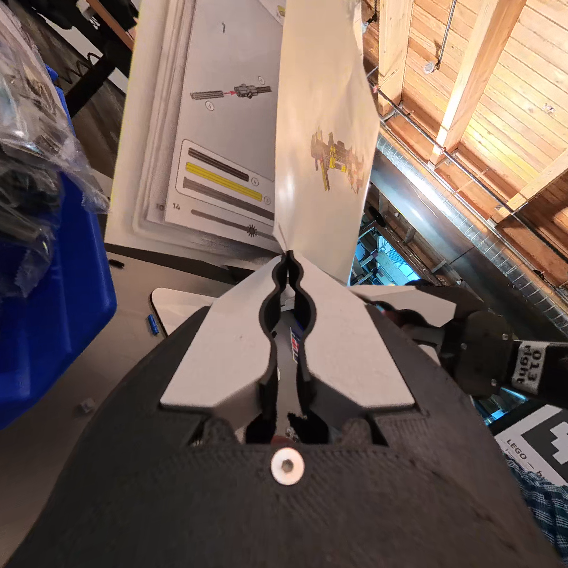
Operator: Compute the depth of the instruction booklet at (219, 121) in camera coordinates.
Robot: The instruction booklet at (219, 121) has a depth from the camera of 123 mm.
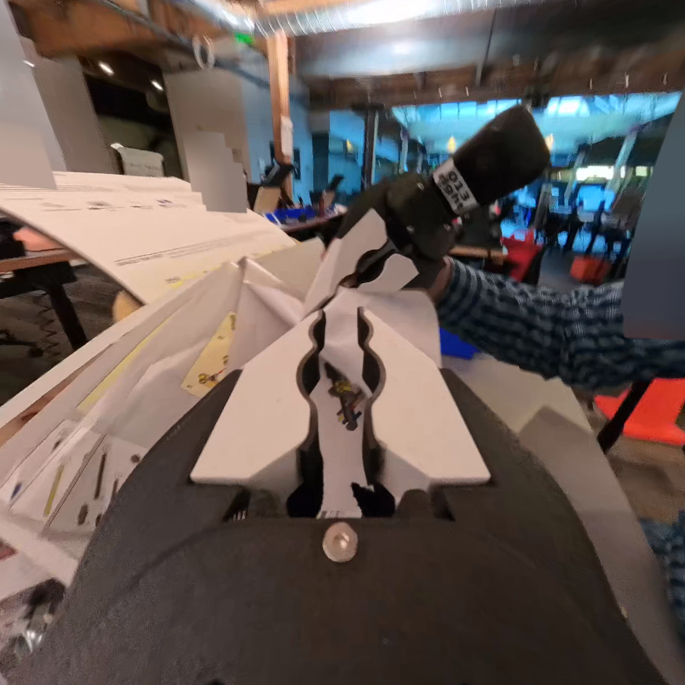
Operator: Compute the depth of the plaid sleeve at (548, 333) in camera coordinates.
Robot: The plaid sleeve at (548, 333) has a depth from the camera of 359 mm.
